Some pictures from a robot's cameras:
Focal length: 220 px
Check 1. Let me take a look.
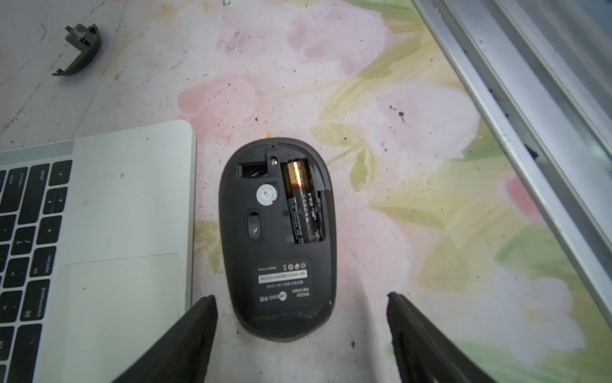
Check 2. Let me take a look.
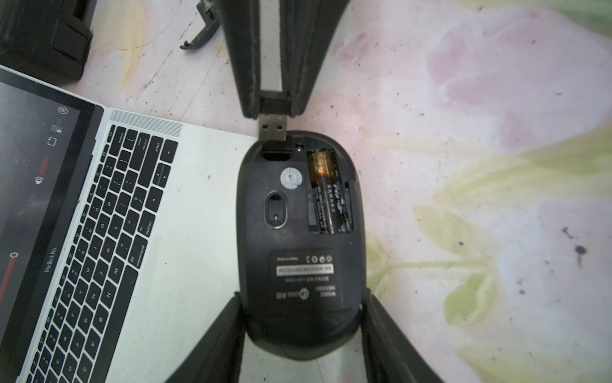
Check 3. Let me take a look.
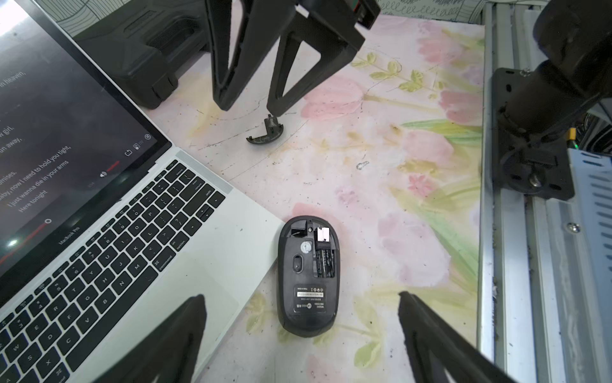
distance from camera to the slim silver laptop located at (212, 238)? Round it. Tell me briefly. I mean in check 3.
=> I'd say 0.24 meters.
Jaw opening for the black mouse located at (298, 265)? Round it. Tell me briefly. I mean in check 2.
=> It's about 0.05 meters across.
